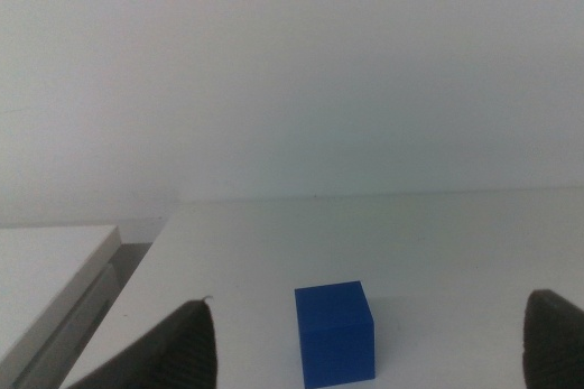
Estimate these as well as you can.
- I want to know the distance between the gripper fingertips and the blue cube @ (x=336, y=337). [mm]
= 218
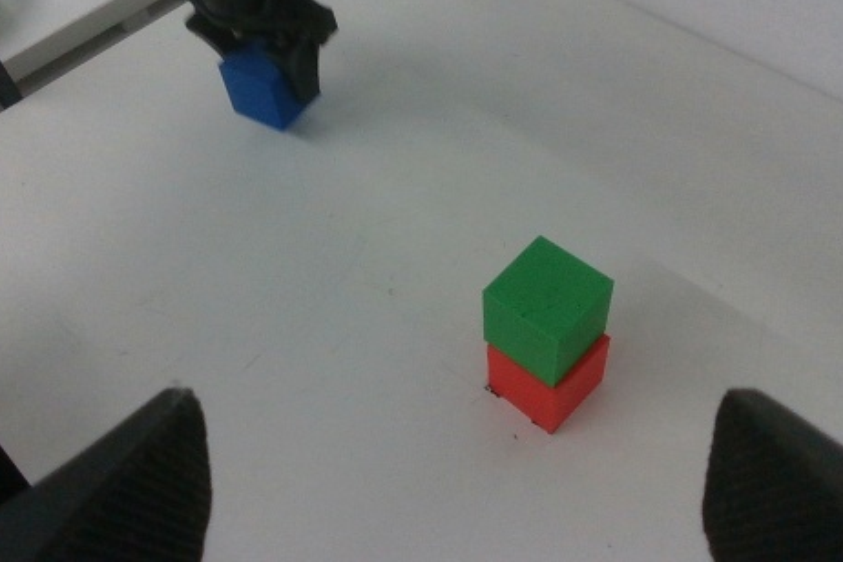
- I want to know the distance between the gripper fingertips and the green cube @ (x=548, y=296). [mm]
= 307
